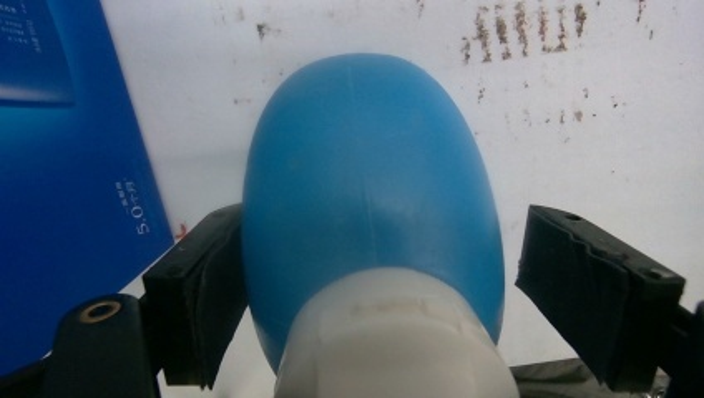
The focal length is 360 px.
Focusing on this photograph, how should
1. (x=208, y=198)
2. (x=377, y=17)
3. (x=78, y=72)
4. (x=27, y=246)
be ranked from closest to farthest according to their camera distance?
(x=27, y=246)
(x=78, y=72)
(x=377, y=17)
(x=208, y=198)

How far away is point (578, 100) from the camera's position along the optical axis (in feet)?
0.714

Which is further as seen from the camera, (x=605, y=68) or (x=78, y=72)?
(x=605, y=68)

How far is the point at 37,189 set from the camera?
14.2 centimetres

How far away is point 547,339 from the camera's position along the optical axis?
269 mm

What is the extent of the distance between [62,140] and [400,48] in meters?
0.174

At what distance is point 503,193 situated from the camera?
0.234 meters

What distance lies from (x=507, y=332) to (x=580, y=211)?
0.335 feet

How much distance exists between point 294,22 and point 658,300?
20.1 centimetres

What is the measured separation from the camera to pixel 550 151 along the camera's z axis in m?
0.227

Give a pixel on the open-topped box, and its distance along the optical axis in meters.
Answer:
(67, 166), 0.158 meters

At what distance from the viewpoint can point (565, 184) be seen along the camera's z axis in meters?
0.234

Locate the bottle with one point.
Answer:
[374,166]

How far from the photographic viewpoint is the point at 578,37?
20.7 centimetres

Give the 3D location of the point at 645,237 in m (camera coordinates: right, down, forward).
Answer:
(0.202, 0.027, 0.246)

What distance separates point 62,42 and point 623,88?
0.302m

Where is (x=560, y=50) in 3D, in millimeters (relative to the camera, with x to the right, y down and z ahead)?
(122, -87, 209)

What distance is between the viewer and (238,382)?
274mm

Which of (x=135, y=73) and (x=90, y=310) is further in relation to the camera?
(x=135, y=73)
